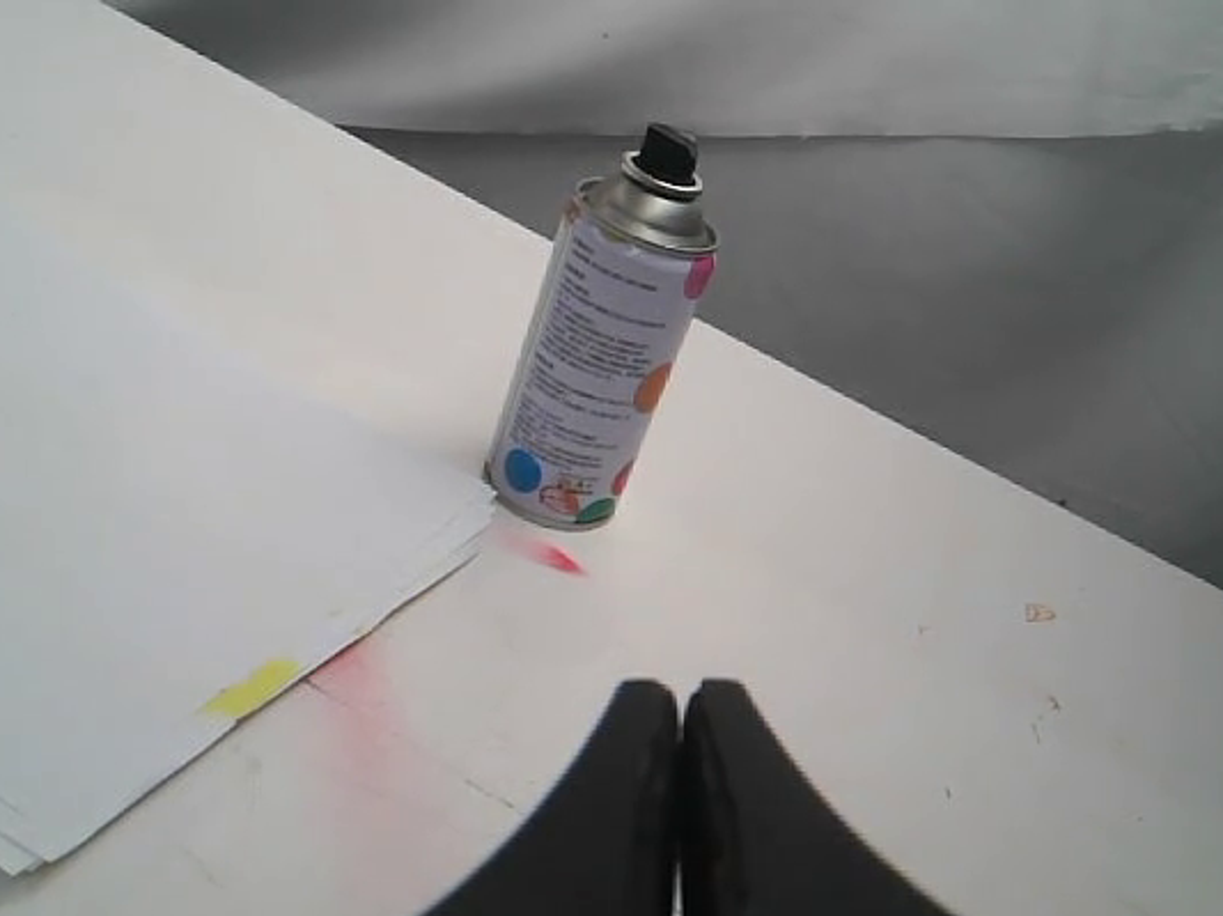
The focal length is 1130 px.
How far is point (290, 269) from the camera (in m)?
0.58
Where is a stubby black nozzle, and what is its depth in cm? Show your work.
Position in the image: (668, 150)
Opposite edges: (640, 143), (693, 165)
Size in pixels = √((693 - 640)² + (165 - 143)²) = 57 px
True size ≈ 1.8 cm
Depth = focal length · true size / size in pixels = 1130 · 1.8 / 57 = 35.7 cm
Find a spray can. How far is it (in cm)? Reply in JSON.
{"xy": [632, 265], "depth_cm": 33.5}
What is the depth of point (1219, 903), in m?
0.43
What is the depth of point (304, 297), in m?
0.57
